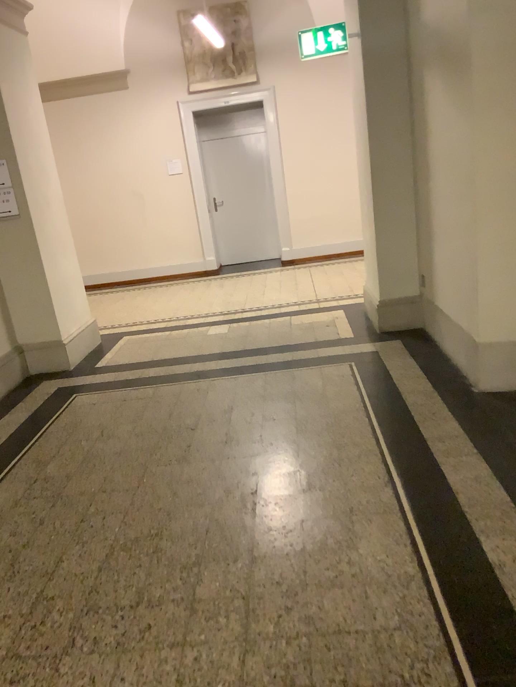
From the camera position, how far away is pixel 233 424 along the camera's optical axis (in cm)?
338

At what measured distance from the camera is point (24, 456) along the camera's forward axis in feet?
11.0

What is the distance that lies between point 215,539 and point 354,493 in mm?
638

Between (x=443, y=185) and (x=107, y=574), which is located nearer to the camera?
(x=107, y=574)

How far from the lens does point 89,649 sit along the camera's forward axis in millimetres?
1846

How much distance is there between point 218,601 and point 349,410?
158 centimetres

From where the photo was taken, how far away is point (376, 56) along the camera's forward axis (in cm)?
414

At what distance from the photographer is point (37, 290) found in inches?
183

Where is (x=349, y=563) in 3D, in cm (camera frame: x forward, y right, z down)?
(207, 34, 83)

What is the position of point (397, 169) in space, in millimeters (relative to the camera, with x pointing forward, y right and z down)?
(4379, 1085, -1287)

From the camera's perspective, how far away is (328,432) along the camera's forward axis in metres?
3.10

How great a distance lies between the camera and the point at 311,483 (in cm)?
263

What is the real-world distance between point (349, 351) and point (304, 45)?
7.76 ft

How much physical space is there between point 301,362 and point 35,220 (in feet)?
8.04

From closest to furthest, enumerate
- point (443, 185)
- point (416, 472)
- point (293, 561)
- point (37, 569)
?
point (293, 561) → point (37, 569) → point (416, 472) → point (443, 185)

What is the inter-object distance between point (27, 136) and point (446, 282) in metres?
3.43

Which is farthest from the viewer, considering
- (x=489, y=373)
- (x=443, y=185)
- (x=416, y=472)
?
(x=443, y=185)

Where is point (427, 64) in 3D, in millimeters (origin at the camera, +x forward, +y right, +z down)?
(3479, 1043, -1663)

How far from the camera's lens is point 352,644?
172 centimetres

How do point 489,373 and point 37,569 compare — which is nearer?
point 37,569

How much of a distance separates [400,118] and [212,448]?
9.37ft

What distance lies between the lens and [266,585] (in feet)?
6.66

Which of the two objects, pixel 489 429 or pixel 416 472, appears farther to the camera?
pixel 489 429
